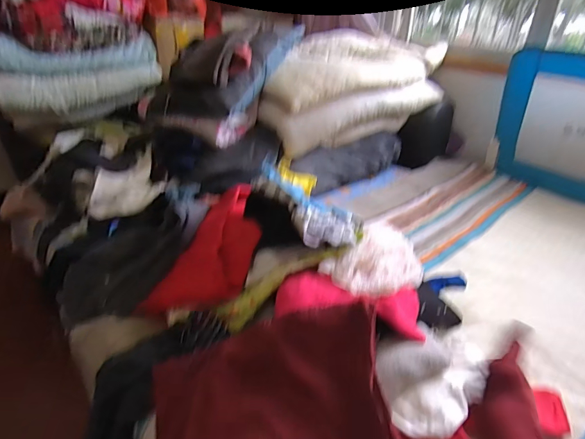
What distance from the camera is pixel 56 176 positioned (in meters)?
1.21

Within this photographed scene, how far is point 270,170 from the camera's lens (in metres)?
0.88

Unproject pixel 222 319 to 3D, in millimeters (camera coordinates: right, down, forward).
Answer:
(-135, 198, 763)

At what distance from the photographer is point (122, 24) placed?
1.59 metres

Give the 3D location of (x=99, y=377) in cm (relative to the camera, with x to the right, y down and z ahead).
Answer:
(-37.5, 31.1, 78.0)

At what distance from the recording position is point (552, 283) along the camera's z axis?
0.96 metres

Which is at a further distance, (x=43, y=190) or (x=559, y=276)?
(x=43, y=190)

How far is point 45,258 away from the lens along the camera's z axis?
3.873 feet

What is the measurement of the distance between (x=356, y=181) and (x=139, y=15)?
1.13 m

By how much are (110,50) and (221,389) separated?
4.860 feet

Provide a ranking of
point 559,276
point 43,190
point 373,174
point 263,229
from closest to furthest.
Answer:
1. point 263,229
2. point 559,276
3. point 43,190
4. point 373,174

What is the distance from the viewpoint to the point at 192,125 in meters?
1.31

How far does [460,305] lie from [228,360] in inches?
22.45

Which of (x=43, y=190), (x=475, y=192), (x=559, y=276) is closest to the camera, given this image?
(x=559, y=276)

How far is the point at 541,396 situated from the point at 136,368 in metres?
0.76

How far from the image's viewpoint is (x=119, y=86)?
163.7 cm

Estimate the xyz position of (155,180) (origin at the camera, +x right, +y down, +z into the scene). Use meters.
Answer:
(-0.439, -0.126, 1.272)

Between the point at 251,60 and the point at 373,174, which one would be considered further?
the point at 373,174

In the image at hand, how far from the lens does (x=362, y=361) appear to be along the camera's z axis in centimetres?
60.5

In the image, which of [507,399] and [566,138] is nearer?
[507,399]

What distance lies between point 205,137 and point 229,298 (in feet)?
2.25

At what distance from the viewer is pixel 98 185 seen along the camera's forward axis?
1.15 m

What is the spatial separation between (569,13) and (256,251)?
5.429 ft
